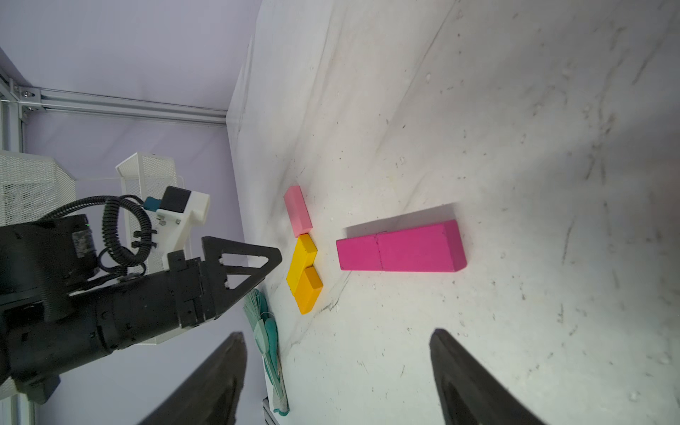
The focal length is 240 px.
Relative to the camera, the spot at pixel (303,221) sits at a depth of 31.4 cm.
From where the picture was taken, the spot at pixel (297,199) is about 32.1 cm away.
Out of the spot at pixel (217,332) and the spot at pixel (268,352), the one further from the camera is the spot at pixel (217,332).
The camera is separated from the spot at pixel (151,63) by 49.1 cm.
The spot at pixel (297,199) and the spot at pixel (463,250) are 21.8 cm apart.
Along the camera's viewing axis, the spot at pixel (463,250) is 15.2 cm out.
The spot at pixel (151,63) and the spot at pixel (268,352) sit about 60.2 cm from each other.
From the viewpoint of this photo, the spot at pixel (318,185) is 29.2 cm away.
